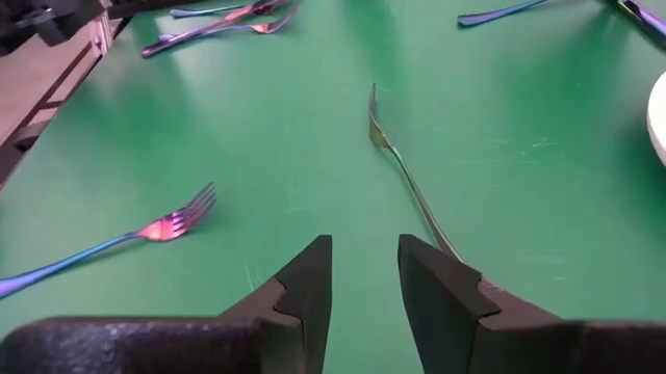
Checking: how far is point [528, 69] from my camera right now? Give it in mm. 307 mm.
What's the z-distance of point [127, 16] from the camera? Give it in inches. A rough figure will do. 20 in or so.
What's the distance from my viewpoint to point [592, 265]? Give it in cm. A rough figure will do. Estimated at 20 cm.
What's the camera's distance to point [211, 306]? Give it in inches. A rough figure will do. About 9 in from the camera.
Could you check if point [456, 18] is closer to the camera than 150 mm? no
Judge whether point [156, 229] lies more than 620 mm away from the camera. no
